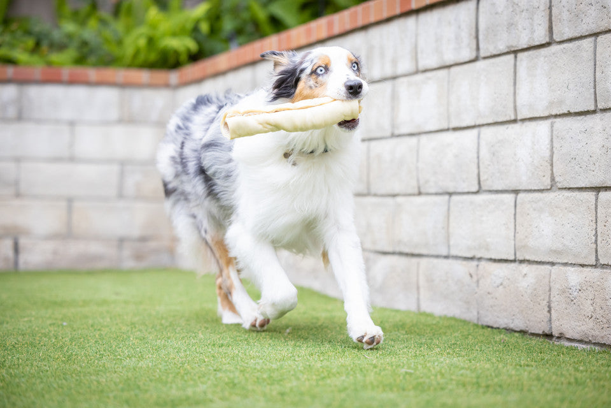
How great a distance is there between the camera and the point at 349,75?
3.60m

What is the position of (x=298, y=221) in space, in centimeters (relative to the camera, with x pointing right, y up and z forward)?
(-4, -10, 390)

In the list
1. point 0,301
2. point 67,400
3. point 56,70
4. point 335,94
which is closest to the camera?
point 67,400

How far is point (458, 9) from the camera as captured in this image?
4531 mm

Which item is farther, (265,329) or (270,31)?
(270,31)

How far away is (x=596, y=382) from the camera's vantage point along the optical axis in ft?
9.30

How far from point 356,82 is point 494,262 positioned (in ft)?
5.15

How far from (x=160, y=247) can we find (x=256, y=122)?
4990mm

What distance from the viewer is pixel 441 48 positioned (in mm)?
4688

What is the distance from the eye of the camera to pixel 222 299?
4.73 m

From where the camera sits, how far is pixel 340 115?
11.4 ft

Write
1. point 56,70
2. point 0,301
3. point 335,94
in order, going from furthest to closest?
point 56,70 → point 0,301 → point 335,94

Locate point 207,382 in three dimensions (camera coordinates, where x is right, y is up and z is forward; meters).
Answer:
(-0.41, -0.75, 2.82)

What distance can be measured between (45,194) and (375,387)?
631 cm

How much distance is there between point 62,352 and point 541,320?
267 centimetres

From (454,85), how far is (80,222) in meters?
5.16

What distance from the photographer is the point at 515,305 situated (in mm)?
4094

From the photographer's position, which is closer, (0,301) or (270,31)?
(0,301)

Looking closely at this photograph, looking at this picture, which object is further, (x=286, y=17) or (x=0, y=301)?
(x=286, y=17)

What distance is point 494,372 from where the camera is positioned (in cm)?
298

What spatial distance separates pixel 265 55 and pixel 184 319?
77.5 inches

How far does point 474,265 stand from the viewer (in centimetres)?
442

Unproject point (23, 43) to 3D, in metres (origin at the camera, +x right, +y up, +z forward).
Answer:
(-3.76, 2.14, 8.98)
